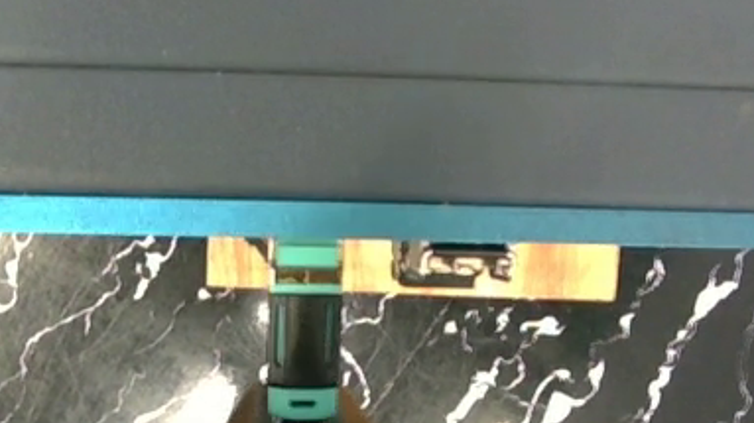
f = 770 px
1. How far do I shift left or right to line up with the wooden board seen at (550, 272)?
Around 13.4 cm to the right.
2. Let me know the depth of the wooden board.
Roughly 41.8 cm from the viewpoint.
